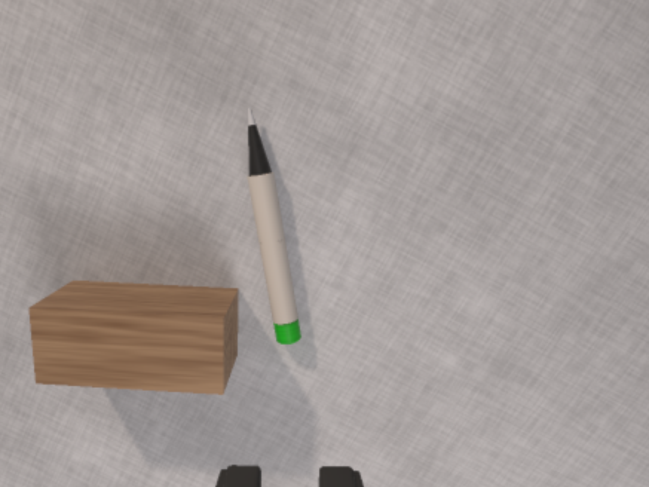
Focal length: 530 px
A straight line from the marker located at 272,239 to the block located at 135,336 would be 7 centimeters long.
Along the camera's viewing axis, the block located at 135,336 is 21 centimeters out.
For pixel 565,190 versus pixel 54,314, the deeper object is pixel 565,190.
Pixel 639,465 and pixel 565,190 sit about 15 centimeters from each other.
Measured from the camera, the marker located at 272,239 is 23 centimeters away.
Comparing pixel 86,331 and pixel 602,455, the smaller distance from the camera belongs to pixel 86,331.
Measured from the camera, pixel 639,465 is 27 centimeters away.
